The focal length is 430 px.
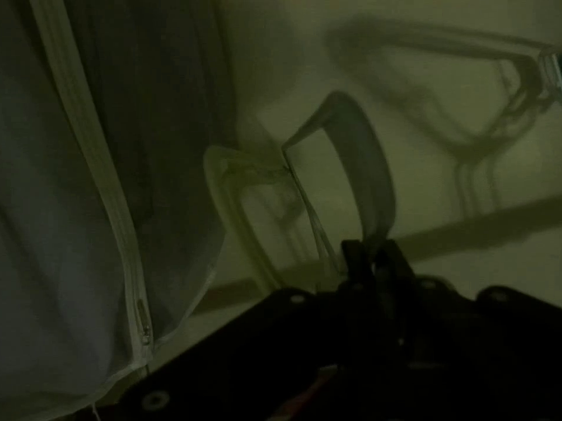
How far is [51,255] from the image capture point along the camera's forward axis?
1.036ft

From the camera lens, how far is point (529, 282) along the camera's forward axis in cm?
53.1

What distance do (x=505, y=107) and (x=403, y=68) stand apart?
126 mm

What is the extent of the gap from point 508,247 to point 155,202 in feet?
1.38

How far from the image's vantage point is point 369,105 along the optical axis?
0.53m

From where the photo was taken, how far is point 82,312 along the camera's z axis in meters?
0.33

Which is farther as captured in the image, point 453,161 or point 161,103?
point 453,161

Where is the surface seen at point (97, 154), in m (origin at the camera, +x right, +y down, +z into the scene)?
(-0.153, -0.047, 0.364)

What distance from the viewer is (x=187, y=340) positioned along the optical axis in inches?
27.79

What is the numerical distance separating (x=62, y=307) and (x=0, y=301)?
0.148 ft

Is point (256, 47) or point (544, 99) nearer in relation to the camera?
point (544, 99)

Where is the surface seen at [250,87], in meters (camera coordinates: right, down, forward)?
(-0.039, -0.161, 0.563)

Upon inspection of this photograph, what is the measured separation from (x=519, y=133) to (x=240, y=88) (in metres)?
0.35

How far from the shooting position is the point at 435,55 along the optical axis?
1.625 ft

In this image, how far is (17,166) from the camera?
1.007 ft

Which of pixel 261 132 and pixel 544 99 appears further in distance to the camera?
pixel 261 132

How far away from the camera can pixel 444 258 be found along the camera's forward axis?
21.74 inches

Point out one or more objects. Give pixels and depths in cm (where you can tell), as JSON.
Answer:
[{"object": "grey zipped garment bag", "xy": [5, 204], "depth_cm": 29.4}, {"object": "slim pale grey-green hanger", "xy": [372, 164]}]
